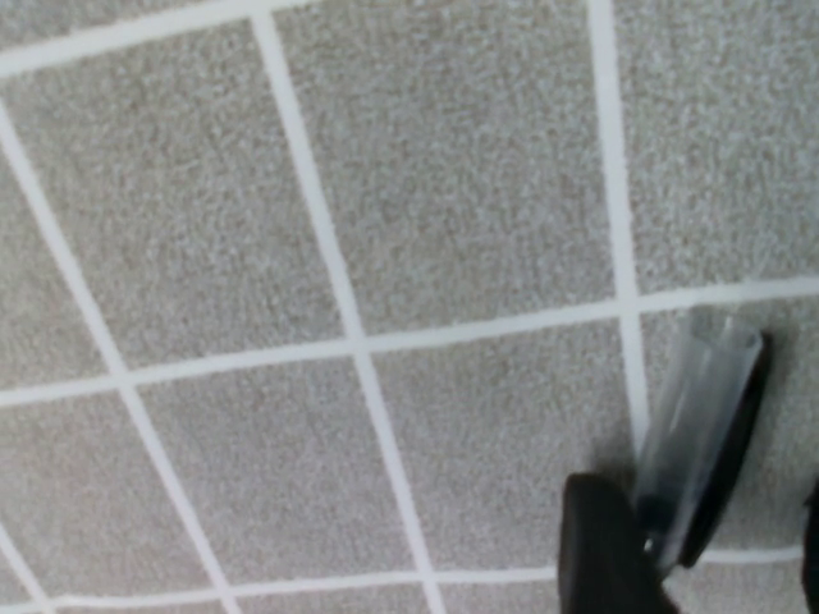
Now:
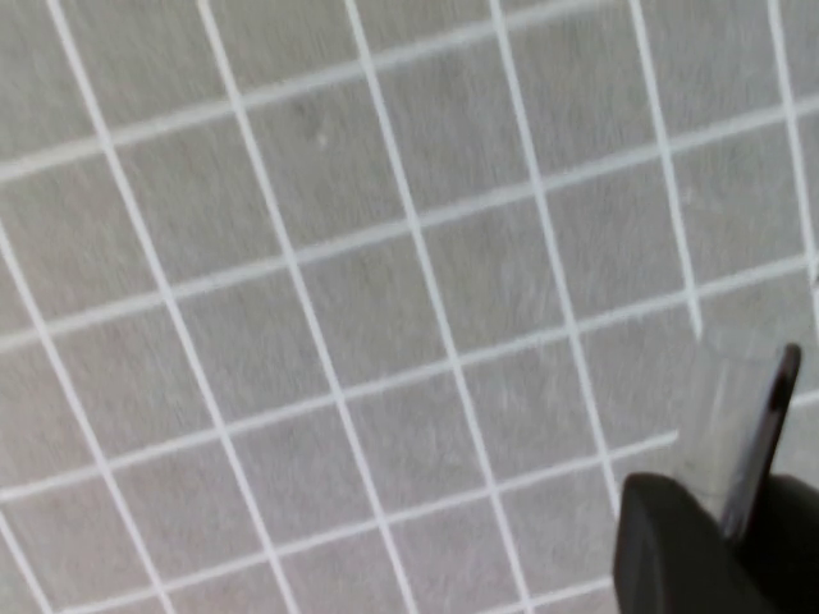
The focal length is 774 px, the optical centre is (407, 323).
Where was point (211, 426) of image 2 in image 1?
[337, 330]
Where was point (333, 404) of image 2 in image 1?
[616, 320]
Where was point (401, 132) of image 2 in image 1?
out of view
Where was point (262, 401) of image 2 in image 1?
[455, 292]
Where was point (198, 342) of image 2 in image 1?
[324, 137]
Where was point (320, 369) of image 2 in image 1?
[605, 235]
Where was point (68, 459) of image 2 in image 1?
[46, 355]
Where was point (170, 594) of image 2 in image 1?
[241, 600]
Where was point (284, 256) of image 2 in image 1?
out of view
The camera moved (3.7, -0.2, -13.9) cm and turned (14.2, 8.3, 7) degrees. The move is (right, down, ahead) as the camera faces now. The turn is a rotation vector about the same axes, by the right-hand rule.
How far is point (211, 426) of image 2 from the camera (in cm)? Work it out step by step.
Match in image 1: (337, 330)
Lens distortion: small
Without the rotation = (337, 330) rotated by (-14.2, -8.3, -7) degrees = (230, 545)
Shift in y = 545 - 426 = 119 px
Pixels from centre = 545 - 323 = 222 px
Depth = (focal length * move down - pixels from centre * move ahead) / shift = (774 * (-0.2) - 222 * (-13.9)) / 119 = (-154.8 - (-3085.8)) / 119 = 2931 / 119 = 24.6 cm
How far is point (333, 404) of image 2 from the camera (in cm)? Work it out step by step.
Match in image 1: (616, 320)
Lens distortion: small
Without the rotation = (616, 320) rotated by (-14.2, -8.3, -7) degrees = (513, 494)
Shift in x = 513 - 333 = 180 px
Pixels from centre = 513 - 407 = 106 px
Depth = (focal length * move right - pixels from centre * move ahead) / shift = (774 * 3.7 - 106 * (-13.9)) / 180 = (2863.8 - (-1473.4)) / 180 = 4337.2 / 180 = 24.1 cm
